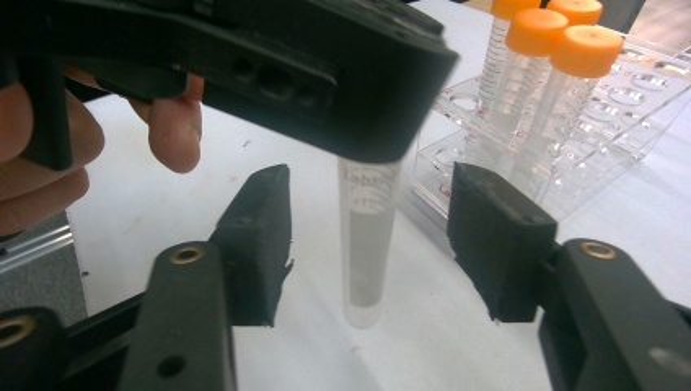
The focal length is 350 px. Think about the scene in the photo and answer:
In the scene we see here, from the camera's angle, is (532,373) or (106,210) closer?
(532,373)

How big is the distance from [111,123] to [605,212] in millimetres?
385

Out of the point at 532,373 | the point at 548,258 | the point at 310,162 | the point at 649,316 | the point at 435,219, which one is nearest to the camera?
the point at 649,316

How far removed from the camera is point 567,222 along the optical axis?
0.22m

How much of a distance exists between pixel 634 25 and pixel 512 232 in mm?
2794

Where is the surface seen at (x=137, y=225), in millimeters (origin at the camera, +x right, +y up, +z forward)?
(-134, -19, 228)

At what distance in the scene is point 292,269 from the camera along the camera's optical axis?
203 millimetres

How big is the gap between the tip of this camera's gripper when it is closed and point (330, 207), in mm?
123

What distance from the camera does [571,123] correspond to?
0.473 ft

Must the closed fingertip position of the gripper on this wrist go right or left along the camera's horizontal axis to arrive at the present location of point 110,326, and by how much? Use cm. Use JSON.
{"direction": "left", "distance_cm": 5.4}

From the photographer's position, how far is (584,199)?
0.737 ft

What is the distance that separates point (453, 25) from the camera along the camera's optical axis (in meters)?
0.43

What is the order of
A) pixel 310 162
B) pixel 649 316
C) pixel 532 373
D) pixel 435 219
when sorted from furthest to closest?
1. pixel 310 162
2. pixel 435 219
3. pixel 532 373
4. pixel 649 316

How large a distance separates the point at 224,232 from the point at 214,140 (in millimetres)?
221

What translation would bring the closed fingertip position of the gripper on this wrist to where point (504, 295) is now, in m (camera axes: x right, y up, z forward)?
(0.032, -0.017, -0.021)

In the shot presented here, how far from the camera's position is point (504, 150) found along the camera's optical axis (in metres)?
0.17

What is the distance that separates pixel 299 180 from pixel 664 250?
0.23 meters

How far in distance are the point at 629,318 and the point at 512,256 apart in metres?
0.03

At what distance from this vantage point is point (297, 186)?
0.816 ft

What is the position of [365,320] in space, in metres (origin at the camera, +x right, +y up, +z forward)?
(0.010, -0.059, 0.170)

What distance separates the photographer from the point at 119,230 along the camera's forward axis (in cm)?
22.6

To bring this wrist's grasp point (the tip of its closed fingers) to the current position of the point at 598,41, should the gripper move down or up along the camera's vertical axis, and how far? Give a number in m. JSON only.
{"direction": "up", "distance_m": 0.062}

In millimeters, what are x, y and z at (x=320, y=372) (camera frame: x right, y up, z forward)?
(-11, -82, 164)

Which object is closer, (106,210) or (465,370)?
(465,370)

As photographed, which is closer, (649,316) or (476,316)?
(649,316)

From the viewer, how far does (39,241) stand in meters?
1.14
